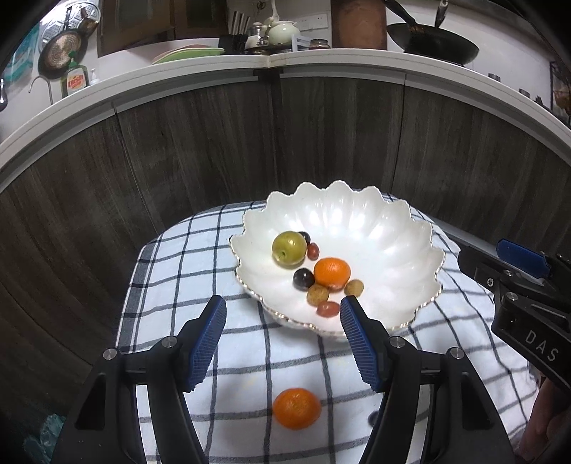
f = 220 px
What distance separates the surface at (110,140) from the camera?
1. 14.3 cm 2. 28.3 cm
2
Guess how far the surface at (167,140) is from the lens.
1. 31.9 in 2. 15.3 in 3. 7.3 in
2
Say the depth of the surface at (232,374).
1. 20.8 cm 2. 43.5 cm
1
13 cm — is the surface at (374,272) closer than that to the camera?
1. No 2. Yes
1
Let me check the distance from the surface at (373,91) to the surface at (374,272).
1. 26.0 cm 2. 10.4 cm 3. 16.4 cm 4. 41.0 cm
4
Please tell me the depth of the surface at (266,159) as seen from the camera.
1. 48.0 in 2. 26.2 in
2
